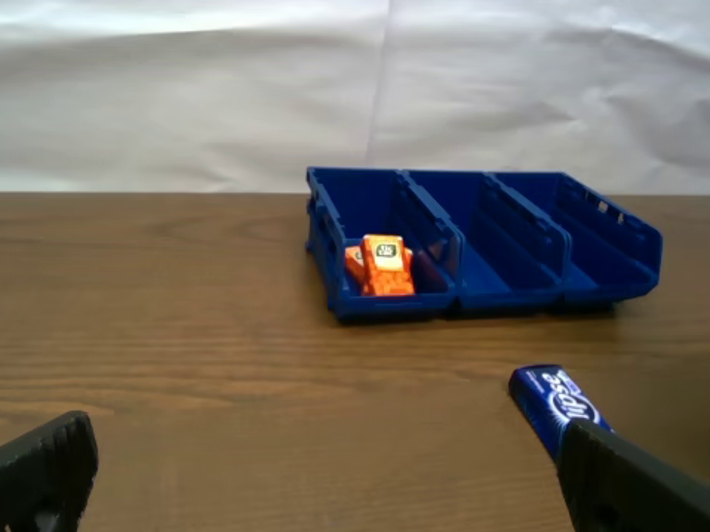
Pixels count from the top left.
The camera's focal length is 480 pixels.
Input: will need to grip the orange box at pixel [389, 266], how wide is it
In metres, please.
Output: Best guess: 0.039 metres.
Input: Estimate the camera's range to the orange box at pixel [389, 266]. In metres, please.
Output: That's 0.408 metres.
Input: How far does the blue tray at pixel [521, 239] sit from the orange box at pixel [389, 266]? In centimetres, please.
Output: About 14.1 centimetres, straight-line.
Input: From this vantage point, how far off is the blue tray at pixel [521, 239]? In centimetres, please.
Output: 45.3 centimetres, roughly.
